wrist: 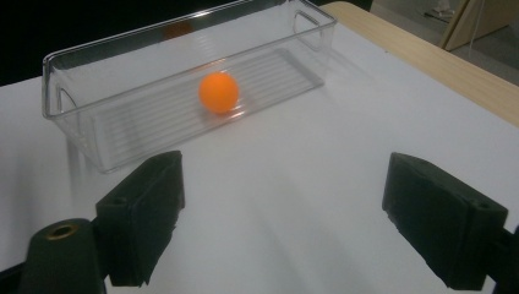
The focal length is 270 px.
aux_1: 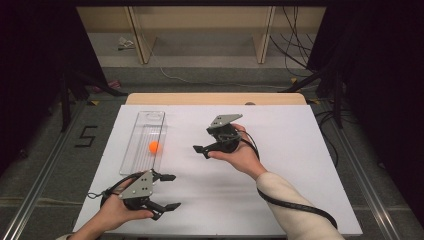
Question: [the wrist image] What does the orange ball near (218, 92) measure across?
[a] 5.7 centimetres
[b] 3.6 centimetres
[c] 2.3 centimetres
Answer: b

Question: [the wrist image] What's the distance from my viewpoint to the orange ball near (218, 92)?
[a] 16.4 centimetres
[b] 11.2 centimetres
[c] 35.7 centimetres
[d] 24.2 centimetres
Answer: d

